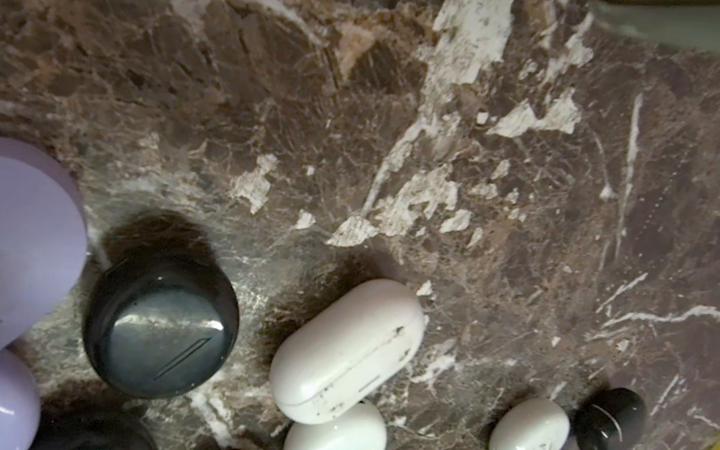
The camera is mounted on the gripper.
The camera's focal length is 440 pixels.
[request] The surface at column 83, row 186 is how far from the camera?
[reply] 112 millimetres
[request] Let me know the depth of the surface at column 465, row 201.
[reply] 197 millimetres
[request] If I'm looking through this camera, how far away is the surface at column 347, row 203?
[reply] 165 millimetres
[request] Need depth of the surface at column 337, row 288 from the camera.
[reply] 177 millimetres
